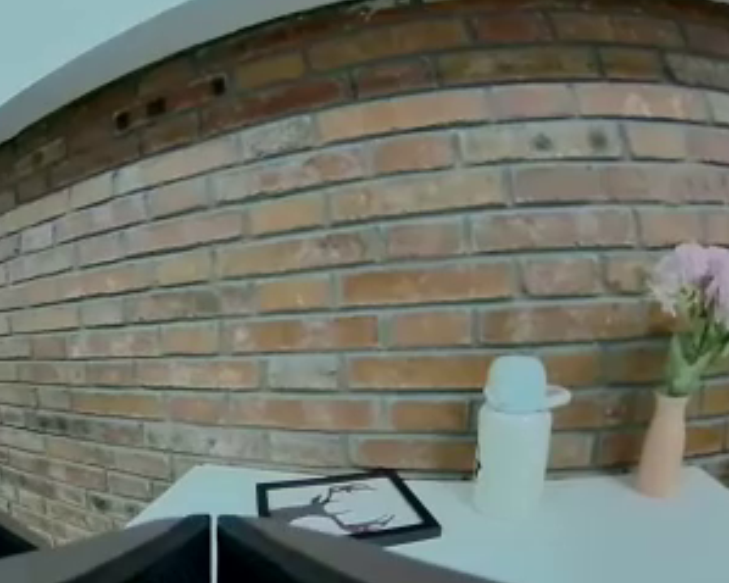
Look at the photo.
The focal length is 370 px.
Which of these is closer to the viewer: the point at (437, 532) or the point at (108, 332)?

point at (437, 532)

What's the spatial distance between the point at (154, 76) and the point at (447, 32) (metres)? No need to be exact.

0.47

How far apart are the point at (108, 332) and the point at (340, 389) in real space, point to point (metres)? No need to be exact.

0.42

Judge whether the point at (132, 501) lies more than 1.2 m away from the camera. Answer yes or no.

no

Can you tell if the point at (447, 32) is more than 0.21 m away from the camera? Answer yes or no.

yes

